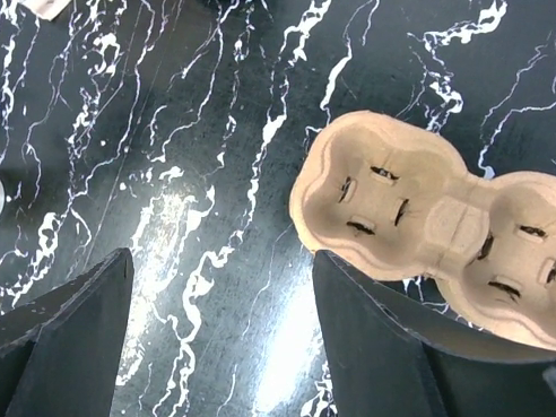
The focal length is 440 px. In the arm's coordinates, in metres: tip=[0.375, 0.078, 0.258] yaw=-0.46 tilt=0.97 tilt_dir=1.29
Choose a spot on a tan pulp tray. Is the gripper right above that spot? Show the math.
Tan pulp tray: at (387, 197)
Going straight down, the gripper lands at: (297, 240)
Offset right in the image ≈ 0.073 m
Offset up in the image ≈ 0.034 m
Image right, in the arm's axes = (cos(yaw), sin(yaw)) = (cos(-0.46), sin(-0.46)) = (0.896, -0.444)
Image up, in the arm's axes = (-sin(yaw), cos(yaw)) = (0.444, 0.896)
Move = offset right × image right + offset up × image up = 0.073 × (0.896, -0.444) + 0.034 × (0.444, 0.896) = (0.081, -0.002) m
New position = tip + move = (0.375, 0.078) + (0.081, -0.002) = (0.456, 0.076) m
Distance to move = √(0.081² + (-0.002)²) = 0.081 m
Lined up (within 0.02 m)? 0.081 ≥ 0.02, so no
